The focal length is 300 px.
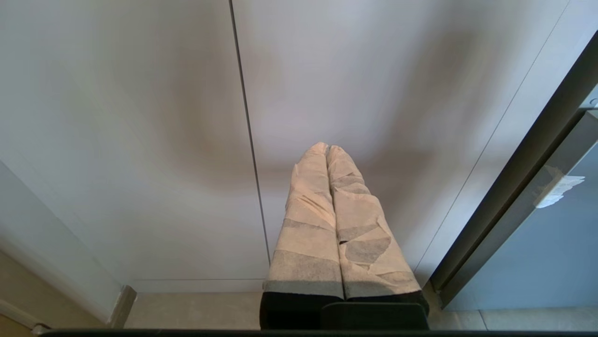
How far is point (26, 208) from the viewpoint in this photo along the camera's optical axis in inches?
23.65

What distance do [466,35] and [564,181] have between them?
335 mm

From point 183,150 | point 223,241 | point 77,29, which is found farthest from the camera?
point 223,241

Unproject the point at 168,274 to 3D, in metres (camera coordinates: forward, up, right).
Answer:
(0.912, -0.305, -0.386)

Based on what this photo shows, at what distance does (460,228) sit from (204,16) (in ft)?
2.496

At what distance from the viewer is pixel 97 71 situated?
1.453 feet

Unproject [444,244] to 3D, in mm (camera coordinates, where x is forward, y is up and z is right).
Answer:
(849, -200, 412)

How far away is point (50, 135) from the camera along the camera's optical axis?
518 millimetres

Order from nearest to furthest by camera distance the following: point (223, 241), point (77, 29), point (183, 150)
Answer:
1. point (77, 29)
2. point (183, 150)
3. point (223, 241)

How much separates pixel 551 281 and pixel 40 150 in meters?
1.279

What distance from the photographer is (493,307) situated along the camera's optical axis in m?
1.000

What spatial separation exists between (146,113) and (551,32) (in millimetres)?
625

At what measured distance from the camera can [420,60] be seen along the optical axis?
0.456m

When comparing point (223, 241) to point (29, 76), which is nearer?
point (29, 76)

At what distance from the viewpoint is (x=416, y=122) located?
0.543m

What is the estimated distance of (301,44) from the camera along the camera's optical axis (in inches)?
16.97

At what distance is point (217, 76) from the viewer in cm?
46.0

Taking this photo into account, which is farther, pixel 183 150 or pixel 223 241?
pixel 223 241

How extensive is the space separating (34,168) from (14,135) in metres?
0.080

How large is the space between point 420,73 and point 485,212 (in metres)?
0.457

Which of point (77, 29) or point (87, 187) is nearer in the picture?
point (77, 29)

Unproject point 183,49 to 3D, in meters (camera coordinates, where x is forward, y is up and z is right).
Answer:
(0.428, 0.173, -0.160)

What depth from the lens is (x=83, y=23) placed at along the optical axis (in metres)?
0.396
